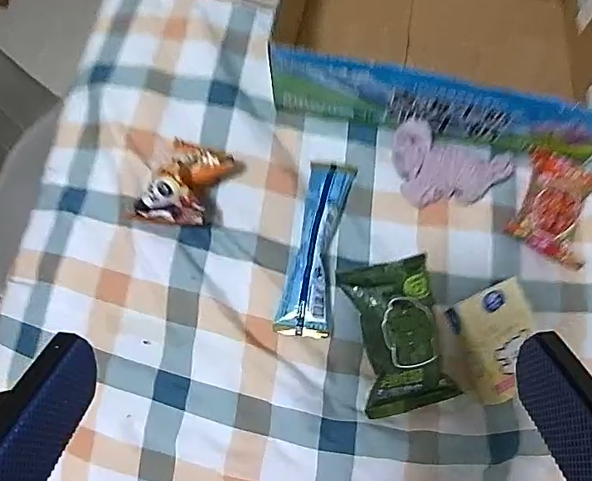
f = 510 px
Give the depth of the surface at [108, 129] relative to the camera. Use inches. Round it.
19 inches
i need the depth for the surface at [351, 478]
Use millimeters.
390 millimeters
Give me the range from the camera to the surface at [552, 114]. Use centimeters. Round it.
39 centimeters
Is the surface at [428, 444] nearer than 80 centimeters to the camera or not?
Yes
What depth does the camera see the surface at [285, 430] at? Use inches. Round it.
16 inches
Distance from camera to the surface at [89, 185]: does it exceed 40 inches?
No
